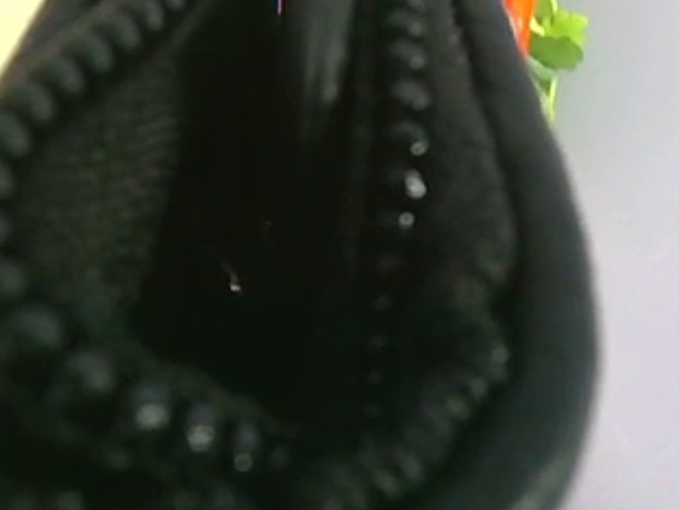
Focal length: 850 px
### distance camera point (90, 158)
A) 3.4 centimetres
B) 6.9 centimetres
B

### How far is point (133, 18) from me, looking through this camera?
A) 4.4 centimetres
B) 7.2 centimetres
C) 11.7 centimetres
B

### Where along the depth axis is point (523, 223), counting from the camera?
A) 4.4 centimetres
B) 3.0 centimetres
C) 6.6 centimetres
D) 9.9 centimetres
C

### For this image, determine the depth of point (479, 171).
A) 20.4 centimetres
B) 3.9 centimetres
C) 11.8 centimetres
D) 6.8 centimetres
D

